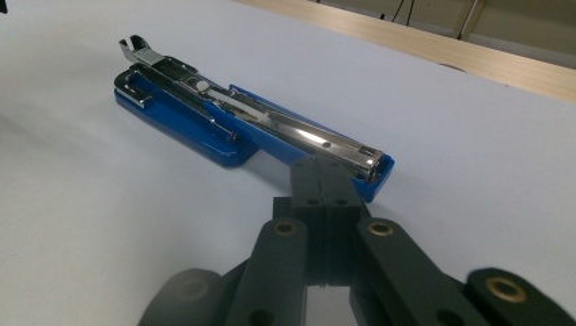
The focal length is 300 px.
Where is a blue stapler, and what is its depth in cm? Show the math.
Location: (220, 118)
Edges: (226, 166), (259, 97)
Size in the image = sqrt((259 - 226)^2 + (166 - 97)^2) = 76 px
Real size ≈ 4.6 cm
Depth = focal length * real size / size in the image = 300 * 4.6 / 76 = 18.2 cm
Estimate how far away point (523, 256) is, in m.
0.145
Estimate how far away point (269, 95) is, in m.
0.234
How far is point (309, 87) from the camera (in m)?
0.240
